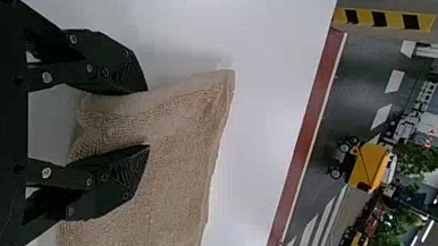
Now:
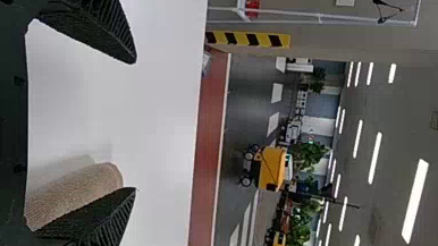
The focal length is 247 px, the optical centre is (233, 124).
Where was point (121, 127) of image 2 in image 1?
[222, 136]
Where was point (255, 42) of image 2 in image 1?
[383, 22]
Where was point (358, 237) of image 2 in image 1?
out of view
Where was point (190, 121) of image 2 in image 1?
[292, 127]
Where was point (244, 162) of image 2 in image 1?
[337, 153]
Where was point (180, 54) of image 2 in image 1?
[296, 54]
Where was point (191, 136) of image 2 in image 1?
[290, 142]
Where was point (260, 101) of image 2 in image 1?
[370, 89]
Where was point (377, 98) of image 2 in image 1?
out of view
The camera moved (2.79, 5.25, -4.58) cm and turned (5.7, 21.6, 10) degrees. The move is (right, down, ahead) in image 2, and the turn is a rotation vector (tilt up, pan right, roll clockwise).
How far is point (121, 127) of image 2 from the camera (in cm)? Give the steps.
Same point in image 1: (222, 136)
Lens distortion: small
With the camera's turn undone = (222, 136) rotated by (-5.7, -21.6, -10) degrees = (127, 174)
Shift in y = 174 - 127 = 47 px
Pixels from centre = 174 - 124 = 50 px
Depth = (focal length · move down - pixels from centre · move ahead) / shift = (247 · 5.25 - 50 · (-4.58)) / 47 = (1296.75 - (-229)) / 47 = 1525.75 / 47 = 32.5 cm
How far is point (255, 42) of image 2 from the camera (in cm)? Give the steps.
Same point in image 1: (383, 22)
Lens distortion: small
With the camera's turn undone = (383, 22) rotated by (-5.7, -21.6, -10) degrees = (258, 47)
Shift in y = 47 - 42 = 5 px, too small to triangulate
Estimated depth ≈ 202.5 cm
